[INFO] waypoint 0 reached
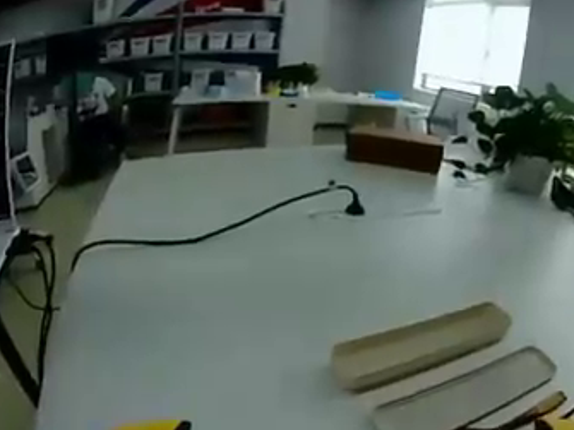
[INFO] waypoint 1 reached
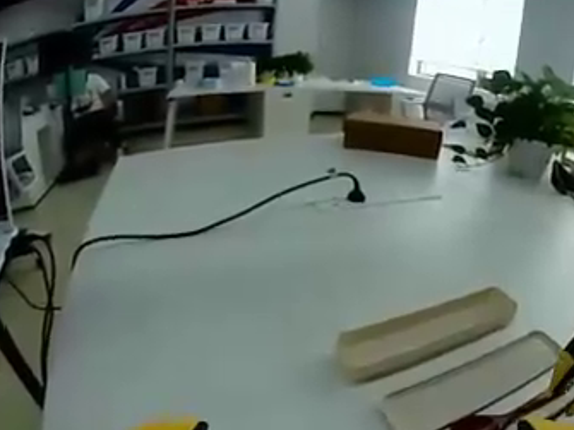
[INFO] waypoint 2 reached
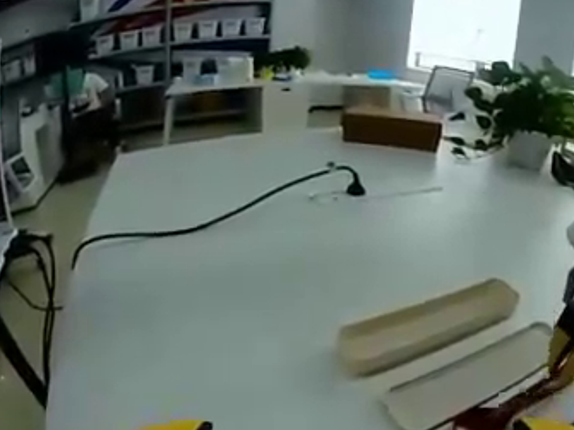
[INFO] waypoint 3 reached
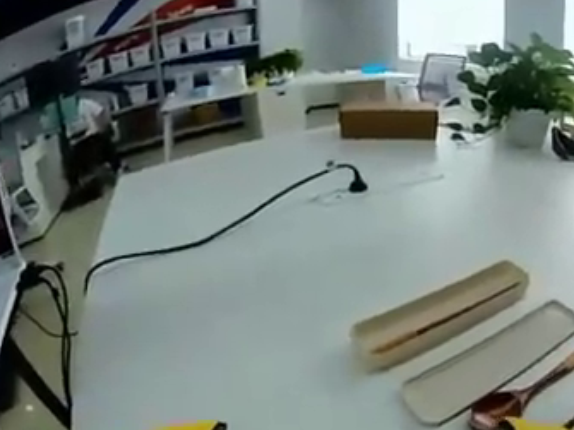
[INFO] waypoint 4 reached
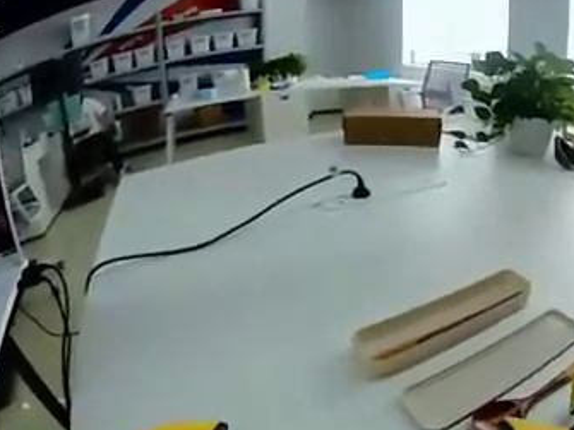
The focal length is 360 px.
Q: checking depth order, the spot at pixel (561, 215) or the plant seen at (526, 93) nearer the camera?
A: The spot at pixel (561, 215).
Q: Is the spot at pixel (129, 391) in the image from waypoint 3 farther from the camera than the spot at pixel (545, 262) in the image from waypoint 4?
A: Nope.
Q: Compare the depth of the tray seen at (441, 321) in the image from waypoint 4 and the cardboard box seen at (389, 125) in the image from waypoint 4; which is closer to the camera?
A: The tray.
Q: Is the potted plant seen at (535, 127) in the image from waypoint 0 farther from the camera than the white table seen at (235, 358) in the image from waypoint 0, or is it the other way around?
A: The potted plant.
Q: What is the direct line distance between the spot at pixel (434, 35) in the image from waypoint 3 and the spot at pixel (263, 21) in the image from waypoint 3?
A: 2760 millimeters.
